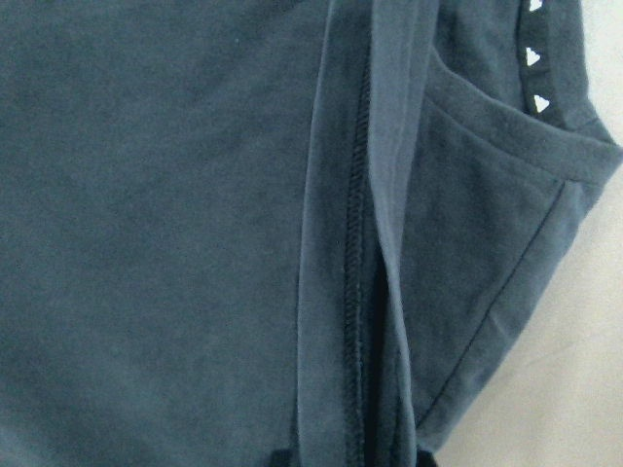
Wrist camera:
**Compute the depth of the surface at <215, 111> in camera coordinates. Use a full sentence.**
The z-distance from the camera to the surface at <215, 111> is 163 mm.

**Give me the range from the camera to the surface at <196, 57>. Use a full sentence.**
The surface at <196, 57> has a depth from the camera of 164 mm.

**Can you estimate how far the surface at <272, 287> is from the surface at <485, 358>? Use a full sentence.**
A string stretched from the surface at <485, 358> to the surface at <272, 287> would measure 81 mm.

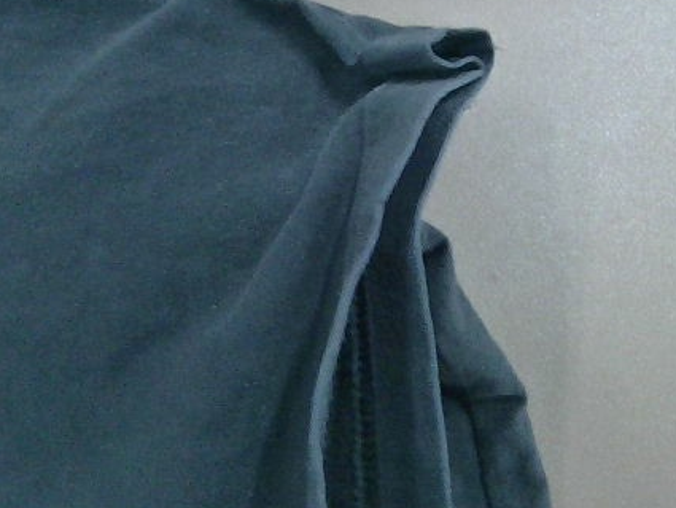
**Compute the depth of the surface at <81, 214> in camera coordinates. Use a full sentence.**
The z-distance from the camera to the surface at <81, 214> is 187 mm.

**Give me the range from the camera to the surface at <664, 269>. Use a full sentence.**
The surface at <664, 269> has a depth from the camera of 197 mm.

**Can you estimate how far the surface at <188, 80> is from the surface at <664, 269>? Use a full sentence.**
A string stretched from the surface at <664, 269> to the surface at <188, 80> would measure 138 mm.

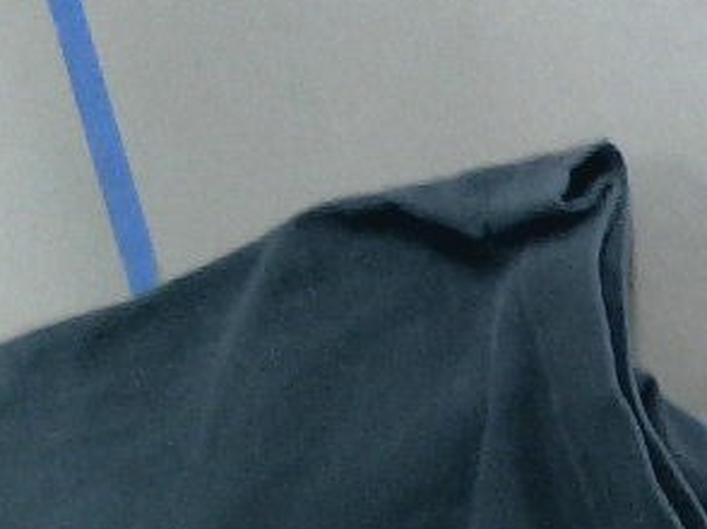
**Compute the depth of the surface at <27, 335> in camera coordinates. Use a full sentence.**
The z-distance from the camera to the surface at <27, 335> is 308 mm.

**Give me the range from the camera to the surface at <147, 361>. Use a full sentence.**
The surface at <147, 361> has a depth from the camera of 295 mm.

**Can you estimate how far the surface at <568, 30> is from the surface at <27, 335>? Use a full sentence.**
A string stretched from the surface at <27, 335> to the surface at <568, 30> would measure 161 mm.

